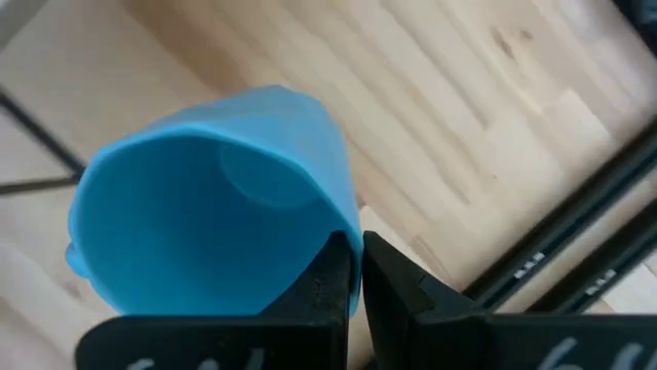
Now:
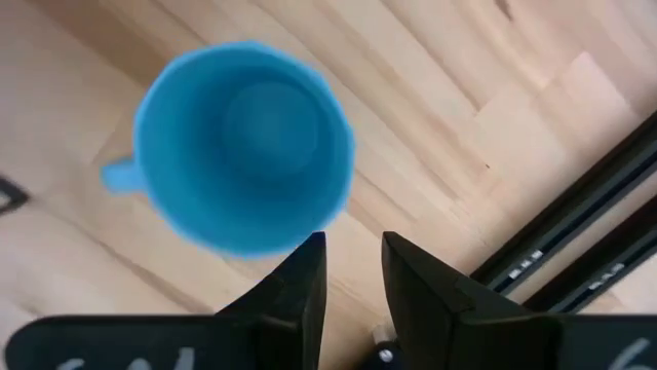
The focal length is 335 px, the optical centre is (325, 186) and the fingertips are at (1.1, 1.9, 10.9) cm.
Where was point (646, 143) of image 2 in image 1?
[629, 160]
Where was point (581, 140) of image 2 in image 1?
[572, 160]
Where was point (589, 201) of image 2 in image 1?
[582, 210]
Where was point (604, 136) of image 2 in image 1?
[590, 158]
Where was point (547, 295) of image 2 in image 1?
[552, 296]
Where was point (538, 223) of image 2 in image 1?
[540, 228]
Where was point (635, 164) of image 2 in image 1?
[618, 180]
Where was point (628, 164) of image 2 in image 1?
[614, 178]
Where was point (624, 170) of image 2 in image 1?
[610, 184]
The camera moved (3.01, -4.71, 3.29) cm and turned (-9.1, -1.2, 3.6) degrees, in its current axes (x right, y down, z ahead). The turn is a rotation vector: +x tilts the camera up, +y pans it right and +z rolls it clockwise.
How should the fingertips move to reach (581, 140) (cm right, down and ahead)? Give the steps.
Same point in image 1: (572, 160)
Lens distortion: small
Without the rotation = (572, 160) rotated by (9.1, 1.2, -3.6) degrees = (587, 88)
Disparity in y = 88 - 140 = -52 px
Pixels from centre = 88 - 186 = -98 px
Depth = (focal length * move down - pixels from centre * move ahead) / disparity = (335 * (-4.71) - (-98) * 3.29) / (-52) = (-1577.85 - (-322.42)) / (-52) = -1255.43 / (-52) = 24.1 cm
Right of the camera: about 18.7 cm
Down from the camera: about -3.4 cm
Offset = (right, down, depth) - fingertips = (18.7, -3.4, 24.1) - (1.1, 1.9, 10.9) = (17.6, -5.3, 13.2) cm
Between the fingers? no
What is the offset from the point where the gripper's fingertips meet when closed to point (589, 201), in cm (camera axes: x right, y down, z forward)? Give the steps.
Same point in image 1: (582, 210)
Lens distortion: small
Without the rotation = (582, 210) rotated by (9.1, 1.2, -3.6) degrees = (594, 140)
Disparity in y = 140 - 201 = -61 px
Pixels from centre = 140 - 186 = -46 px
Depth = (focal length * move down - pixels from centre * move ahead) / disparity = (335 * (-4.71) - (-46) * 3.29) / (-61) = (-1577.85 - (-151.34)) / (-61) = -1426.51 / (-61) = 23.4 cm
Right of the camera: about 18.7 cm
Down from the camera: about 1.1 cm
Offset = (right, down, depth) - fingertips = (18.7, 1.1, 23.4) - (1.1, 1.9, 10.9) = (17.6, -0.8, 12.5) cm
Between the fingers? no
